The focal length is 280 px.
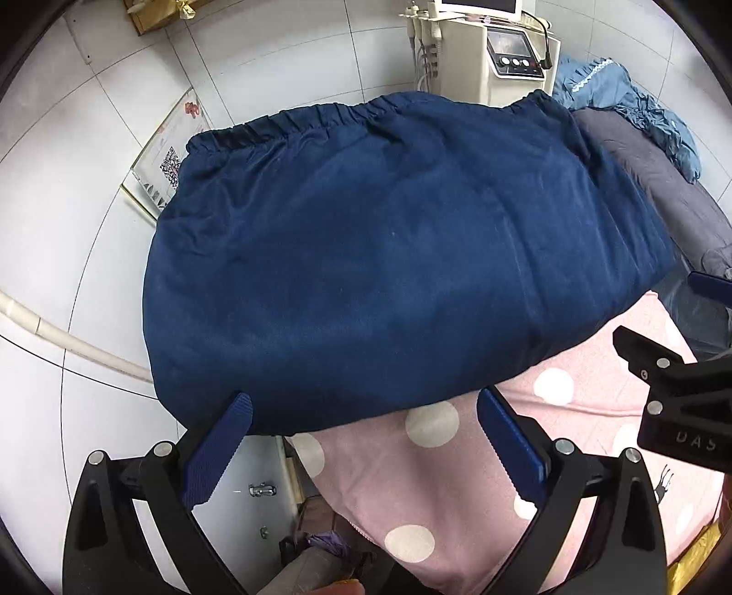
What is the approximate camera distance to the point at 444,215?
0.197m

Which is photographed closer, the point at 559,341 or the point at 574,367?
the point at 559,341

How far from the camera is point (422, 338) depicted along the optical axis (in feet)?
0.629

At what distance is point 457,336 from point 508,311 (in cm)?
4.5

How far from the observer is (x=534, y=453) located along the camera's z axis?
0.065m

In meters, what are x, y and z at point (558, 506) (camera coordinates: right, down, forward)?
(0.045, 0.046, 0.041)

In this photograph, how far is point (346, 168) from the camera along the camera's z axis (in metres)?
0.218

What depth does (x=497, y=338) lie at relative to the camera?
0.199 metres

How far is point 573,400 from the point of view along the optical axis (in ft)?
1.200

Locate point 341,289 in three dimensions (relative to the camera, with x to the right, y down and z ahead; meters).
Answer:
(-0.016, -0.013, 0.188)

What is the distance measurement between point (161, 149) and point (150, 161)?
9.2 cm

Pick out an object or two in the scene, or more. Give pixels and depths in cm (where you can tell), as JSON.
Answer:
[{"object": "dark navy garment", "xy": [384, 256], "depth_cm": 19.1}, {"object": "framed poster", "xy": [169, 151]}]

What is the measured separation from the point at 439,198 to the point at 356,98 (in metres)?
1.396

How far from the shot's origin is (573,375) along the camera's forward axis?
382 mm

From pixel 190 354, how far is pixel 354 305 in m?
0.129

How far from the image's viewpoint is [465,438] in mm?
373

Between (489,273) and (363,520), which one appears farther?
(363,520)

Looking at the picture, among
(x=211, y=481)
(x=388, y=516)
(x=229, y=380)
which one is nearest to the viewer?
(x=211, y=481)
